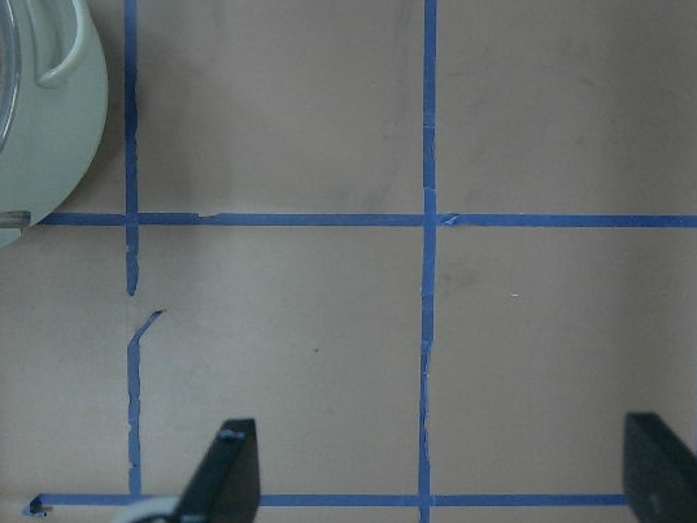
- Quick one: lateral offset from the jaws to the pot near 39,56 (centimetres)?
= left: 22.7
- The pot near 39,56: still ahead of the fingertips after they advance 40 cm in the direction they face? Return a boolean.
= false
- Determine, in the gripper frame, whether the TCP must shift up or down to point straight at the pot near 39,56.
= up
